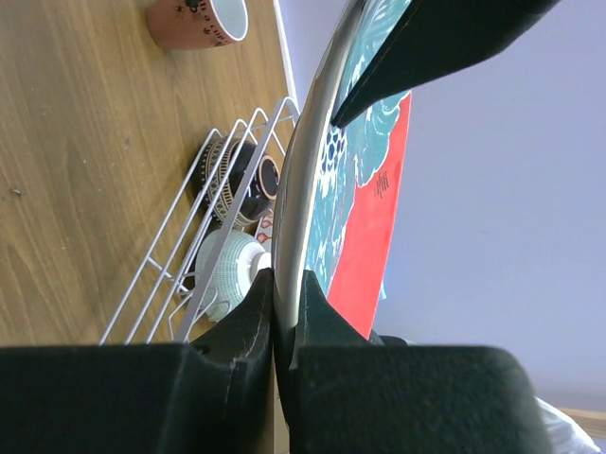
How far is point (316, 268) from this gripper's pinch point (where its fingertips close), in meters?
0.024

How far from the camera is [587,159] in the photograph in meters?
0.582

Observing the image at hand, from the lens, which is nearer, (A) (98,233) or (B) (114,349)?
(B) (114,349)

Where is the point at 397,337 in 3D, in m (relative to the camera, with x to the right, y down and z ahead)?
(0.193, 0.228, 0.783)

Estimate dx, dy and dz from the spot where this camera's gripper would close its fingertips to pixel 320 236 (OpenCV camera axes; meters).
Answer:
(0.013, -0.016, 0.019)

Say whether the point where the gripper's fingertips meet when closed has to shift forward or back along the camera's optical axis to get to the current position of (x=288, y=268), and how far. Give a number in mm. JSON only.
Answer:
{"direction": "back", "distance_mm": 49}

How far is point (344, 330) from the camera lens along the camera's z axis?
3.32 inches

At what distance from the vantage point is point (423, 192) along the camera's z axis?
0.687 meters

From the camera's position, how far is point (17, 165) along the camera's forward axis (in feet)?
0.861

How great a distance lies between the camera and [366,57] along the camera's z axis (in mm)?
125

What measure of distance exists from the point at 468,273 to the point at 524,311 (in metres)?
0.120

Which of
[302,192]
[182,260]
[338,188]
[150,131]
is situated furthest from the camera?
[182,260]

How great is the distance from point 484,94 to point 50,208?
0.625 metres

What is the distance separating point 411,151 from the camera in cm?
67.5

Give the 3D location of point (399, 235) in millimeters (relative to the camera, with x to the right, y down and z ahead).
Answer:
(183, 14, 727)

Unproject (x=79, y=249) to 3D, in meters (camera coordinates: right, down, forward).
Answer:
(-0.185, 0.016, 0.301)

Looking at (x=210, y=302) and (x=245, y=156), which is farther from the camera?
(x=245, y=156)

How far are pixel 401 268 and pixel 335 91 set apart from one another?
676 mm

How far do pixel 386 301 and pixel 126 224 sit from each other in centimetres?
56.7

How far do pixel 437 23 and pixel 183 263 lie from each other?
0.357 metres

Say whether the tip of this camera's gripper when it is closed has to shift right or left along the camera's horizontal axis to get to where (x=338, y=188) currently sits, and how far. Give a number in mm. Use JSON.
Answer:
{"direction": "right", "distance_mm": 22}

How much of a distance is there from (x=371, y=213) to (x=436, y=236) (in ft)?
1.612

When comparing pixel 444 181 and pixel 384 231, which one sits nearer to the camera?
pixel 384 231

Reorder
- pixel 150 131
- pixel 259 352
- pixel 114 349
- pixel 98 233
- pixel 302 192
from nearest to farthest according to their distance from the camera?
1. pixel 114 349
2. pixel 259 352
3. pixel 302 192
4. pixel 98 233
5. pixel 150 131

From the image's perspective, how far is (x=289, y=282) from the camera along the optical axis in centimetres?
10.0

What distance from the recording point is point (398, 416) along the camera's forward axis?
0.096 ft

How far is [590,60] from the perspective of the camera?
0.547 m
